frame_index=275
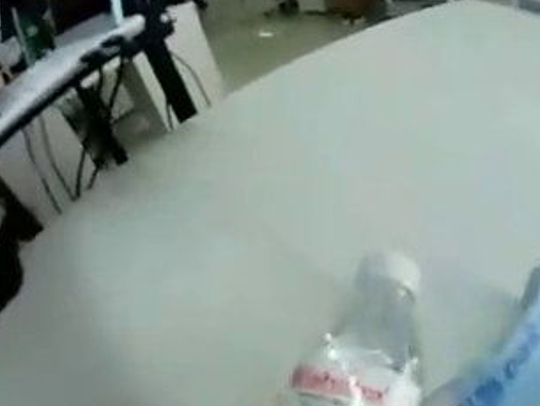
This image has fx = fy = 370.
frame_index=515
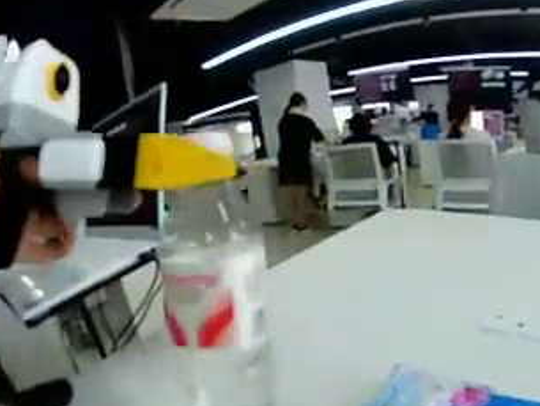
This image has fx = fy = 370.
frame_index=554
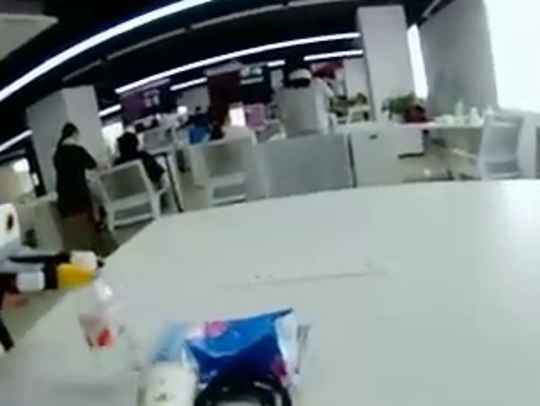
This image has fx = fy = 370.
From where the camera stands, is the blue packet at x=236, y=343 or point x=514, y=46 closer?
the blue packet at x=236, y=343
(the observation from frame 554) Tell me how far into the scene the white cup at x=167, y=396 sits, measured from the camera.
31.9 cm
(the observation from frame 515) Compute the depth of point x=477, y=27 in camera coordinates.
461.8 cm
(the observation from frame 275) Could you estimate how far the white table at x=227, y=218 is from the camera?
28.9 cm
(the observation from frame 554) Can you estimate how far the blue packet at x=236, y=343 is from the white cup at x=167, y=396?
12.0 cm
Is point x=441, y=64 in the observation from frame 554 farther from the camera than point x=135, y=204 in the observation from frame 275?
yes
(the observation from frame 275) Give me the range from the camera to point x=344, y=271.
22.1 cm
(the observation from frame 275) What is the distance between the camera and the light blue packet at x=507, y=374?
13.0 cm
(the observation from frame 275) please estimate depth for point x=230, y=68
294.3 cm
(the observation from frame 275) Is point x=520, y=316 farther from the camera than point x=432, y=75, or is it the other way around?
point x=432, y=75
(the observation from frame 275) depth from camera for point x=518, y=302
17.2 cm
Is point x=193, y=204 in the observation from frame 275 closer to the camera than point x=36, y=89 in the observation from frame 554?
yes
